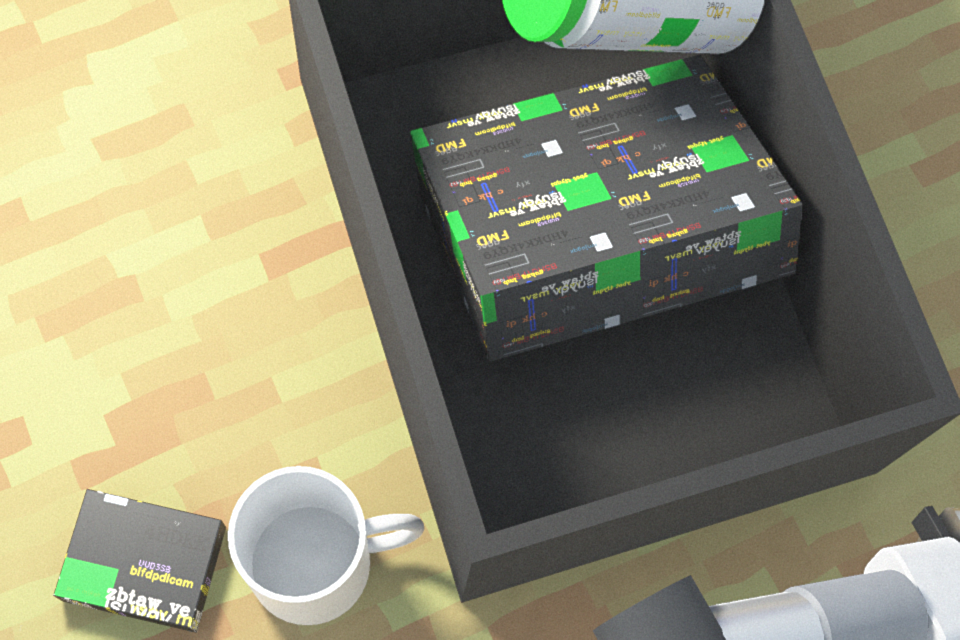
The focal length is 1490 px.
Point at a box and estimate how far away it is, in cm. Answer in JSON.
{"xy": [140, 560], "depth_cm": 95.4}
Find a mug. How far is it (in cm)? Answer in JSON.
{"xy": [309, 543], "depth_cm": 98.7}
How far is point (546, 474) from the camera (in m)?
1.010
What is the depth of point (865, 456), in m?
0.917
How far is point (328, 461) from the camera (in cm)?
100.9
